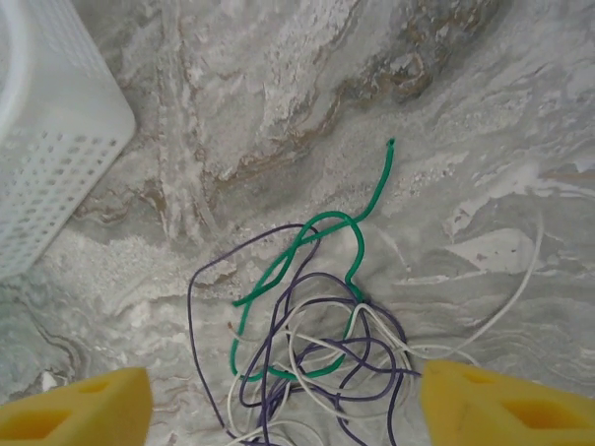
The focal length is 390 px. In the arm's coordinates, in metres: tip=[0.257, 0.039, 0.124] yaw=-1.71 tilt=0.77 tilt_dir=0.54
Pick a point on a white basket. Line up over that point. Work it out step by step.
White basket: at (48, 115)
Going straight down, the gripper lands at: (403, 332)
Offset right in the image ≈ -0.167 m
Offset up in the image ≈ 0.121 m
Image right, in the arm's axes = (cos(yaw), sin(yaw)) = (cos(-1.71), sin(-1.71)) = (-0.139, -0.990)
Image up, in the arm's axes = (-sin(yaw), cos(yaw)) = (0.990, -0.139)
Move = offset right · image right + offset up · image up = -0.167 · (-0.139, -0.990) + 0.121 · (0.990, -0.139) = (0.143, 0.149) m
Goal = tip + move = (0.257, 0.039) + (0.143, 0.149) = (0.400, 0.188) m
Distance to move = √(0.143² + 0.149²) = 0.207 m
Lined up before the move (within 0.02 m)? 0.207 ≥ 0.02, so no
